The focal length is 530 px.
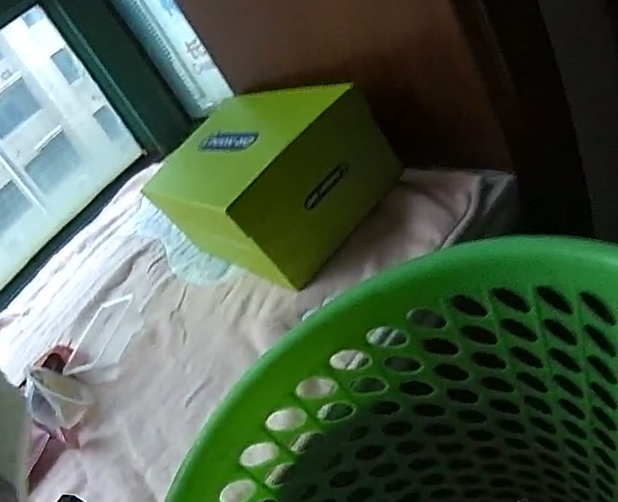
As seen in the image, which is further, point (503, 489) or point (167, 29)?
point (167, 29)

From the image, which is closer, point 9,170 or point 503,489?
point 503,489

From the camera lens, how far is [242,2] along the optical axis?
43.4 centimetres

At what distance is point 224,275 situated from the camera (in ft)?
1.534

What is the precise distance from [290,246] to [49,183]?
69.7 cm

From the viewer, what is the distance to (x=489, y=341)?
0.890 ft

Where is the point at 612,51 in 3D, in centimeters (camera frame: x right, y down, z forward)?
(34.7, -25.0, 51.3)

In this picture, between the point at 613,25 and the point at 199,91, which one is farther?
the point at 199,91

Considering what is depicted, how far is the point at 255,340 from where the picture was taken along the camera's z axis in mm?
364

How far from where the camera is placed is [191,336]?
41.4 centimetres

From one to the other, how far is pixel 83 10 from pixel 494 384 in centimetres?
90.4

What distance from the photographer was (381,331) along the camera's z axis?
11.04 inches

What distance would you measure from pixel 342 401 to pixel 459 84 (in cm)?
23.2

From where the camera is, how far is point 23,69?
2.683ft

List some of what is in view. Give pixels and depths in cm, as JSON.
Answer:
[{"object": "basket", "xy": [466, 402], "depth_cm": 29.3}]

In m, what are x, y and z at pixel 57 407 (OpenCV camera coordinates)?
(-0.208, 0.121, 0.386)

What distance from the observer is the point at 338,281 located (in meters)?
0.372

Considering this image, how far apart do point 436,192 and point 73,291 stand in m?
0.496
